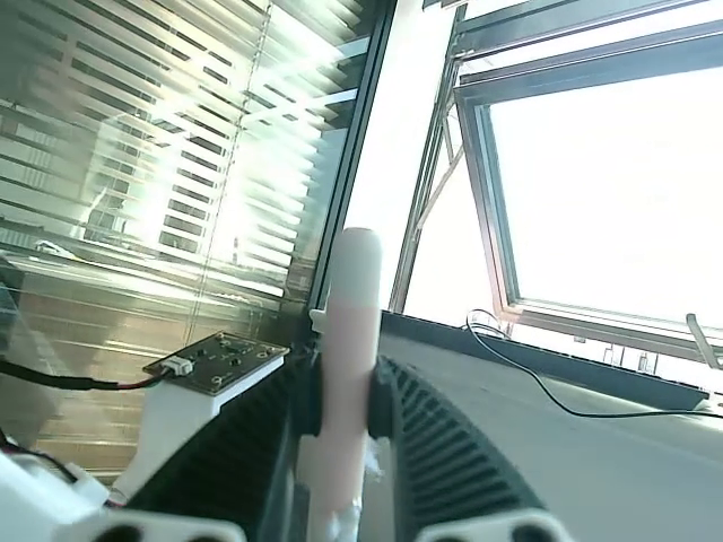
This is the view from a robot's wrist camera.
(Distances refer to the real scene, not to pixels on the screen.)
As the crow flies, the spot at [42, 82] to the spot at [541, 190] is 80 centimeters.
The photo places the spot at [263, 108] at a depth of 75 centimeters.
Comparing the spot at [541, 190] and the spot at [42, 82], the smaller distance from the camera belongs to the spot at [42, 82].
